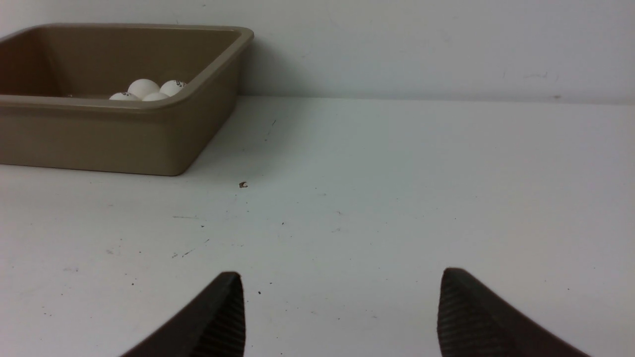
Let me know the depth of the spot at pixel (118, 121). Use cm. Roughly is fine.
That's 39 centimetres.
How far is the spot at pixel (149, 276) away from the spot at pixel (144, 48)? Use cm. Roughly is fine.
That's roughly 34 centimetres.
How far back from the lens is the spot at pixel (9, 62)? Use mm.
The spot at pixel (9, 62) sits about 521 millimetres away.
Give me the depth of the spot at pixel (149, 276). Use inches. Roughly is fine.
I'd say 13 inches.
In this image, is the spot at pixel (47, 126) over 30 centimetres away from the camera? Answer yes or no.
Yes.
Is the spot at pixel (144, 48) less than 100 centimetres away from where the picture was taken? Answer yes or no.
Yes.
